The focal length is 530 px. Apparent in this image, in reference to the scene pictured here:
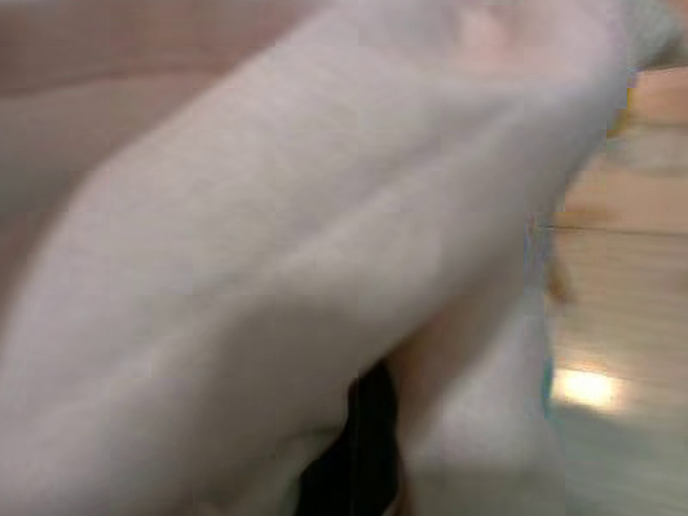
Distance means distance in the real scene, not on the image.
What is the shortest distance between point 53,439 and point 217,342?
0.026 meters

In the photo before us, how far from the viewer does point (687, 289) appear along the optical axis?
97.2 cm

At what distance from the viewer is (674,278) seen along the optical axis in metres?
1.003

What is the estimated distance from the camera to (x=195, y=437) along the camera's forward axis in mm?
79

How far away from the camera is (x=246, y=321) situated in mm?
76

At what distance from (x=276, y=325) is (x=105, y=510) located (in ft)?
0.120

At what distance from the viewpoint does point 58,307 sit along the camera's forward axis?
3.07 inches

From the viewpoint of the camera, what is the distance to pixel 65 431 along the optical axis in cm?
7.4

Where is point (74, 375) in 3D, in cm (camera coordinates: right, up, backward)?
(-3.8, -1.7, -7.6)

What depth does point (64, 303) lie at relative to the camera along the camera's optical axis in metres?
0.078

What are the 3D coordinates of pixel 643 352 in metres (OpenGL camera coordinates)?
(0.508, -0.160, -0.873)

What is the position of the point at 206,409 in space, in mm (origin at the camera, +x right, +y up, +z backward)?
(-20, -22, -78)

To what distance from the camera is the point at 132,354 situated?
7.6cm

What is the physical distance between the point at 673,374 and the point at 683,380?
0.017 m

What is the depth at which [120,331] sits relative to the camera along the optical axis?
7.7 centimetres
